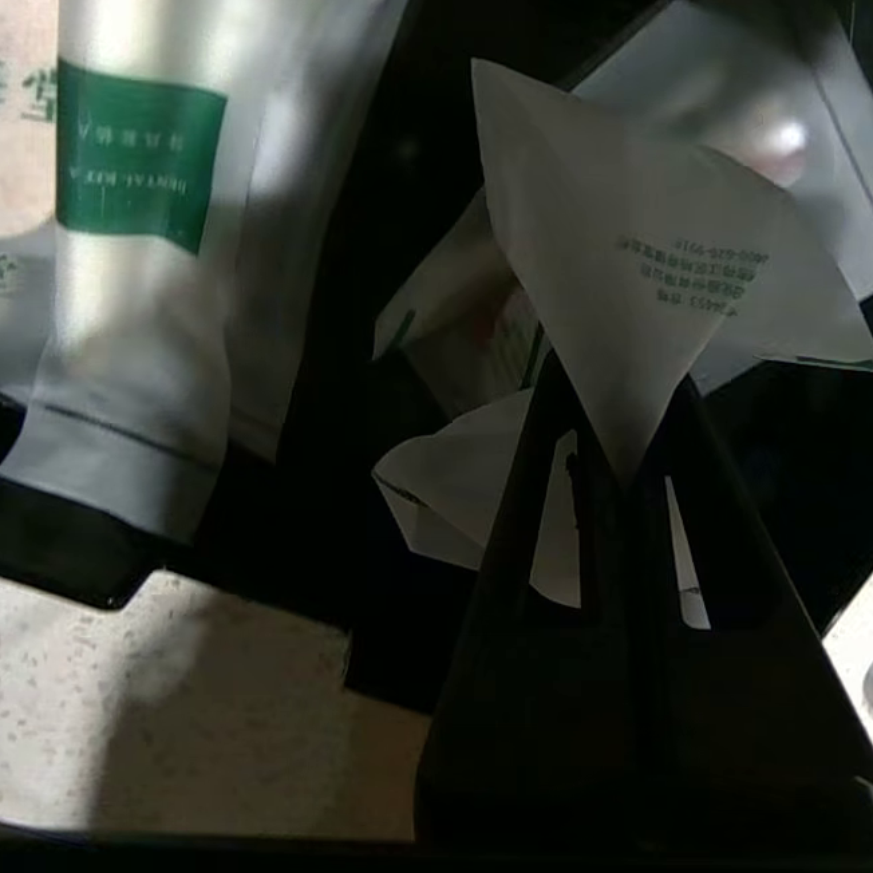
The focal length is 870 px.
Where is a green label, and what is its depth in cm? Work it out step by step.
Position in the image: (137, 127)
Edges: (115, 233), (144, 80)
Size in the image = √((144 − 115)² + (233 − 80)²) = 156 px
Real size ≈ 2.7 cm
Distance = focal length × real size / size in the image = 870 × 2.7 / 156 = 15.1 cm
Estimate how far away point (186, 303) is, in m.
0.16
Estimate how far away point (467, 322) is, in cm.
15.9
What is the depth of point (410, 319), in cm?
16.2
